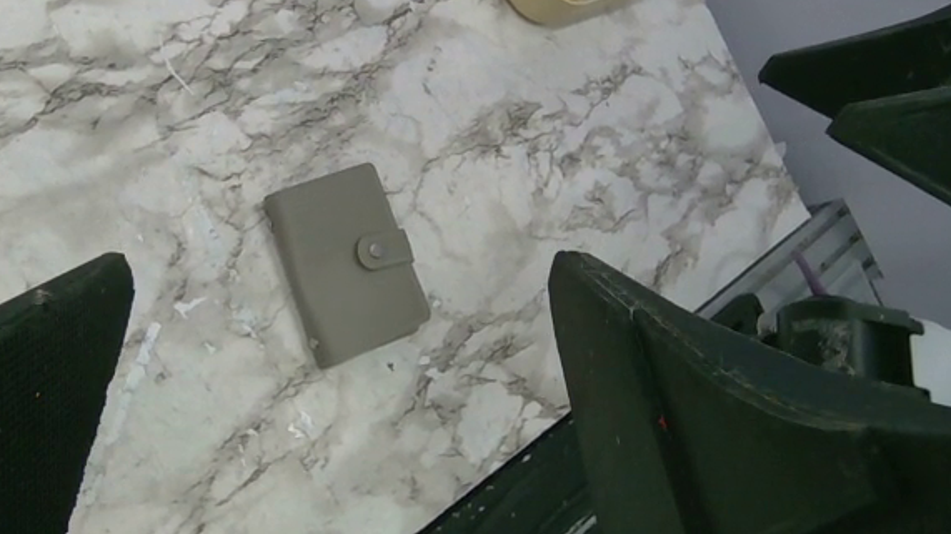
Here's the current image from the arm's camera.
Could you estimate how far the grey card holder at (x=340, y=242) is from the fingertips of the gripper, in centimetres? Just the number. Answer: 27.9
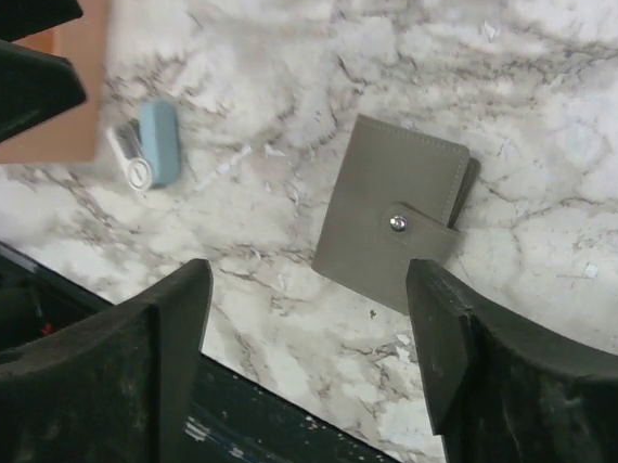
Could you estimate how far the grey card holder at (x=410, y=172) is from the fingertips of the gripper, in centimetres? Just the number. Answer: 14.0
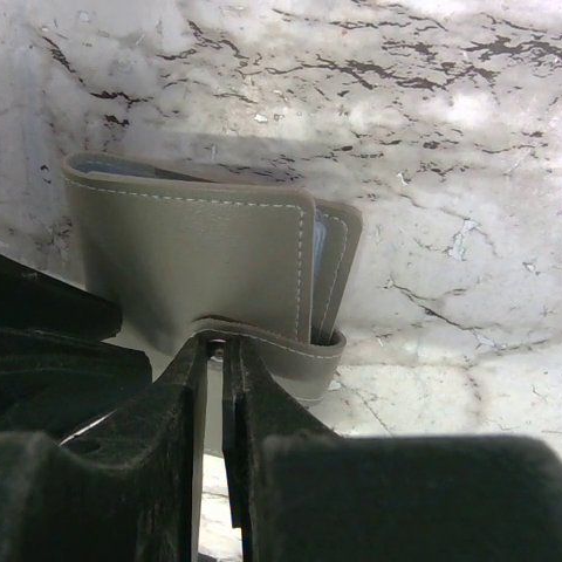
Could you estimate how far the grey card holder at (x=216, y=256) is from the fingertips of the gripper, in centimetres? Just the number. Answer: 3.1
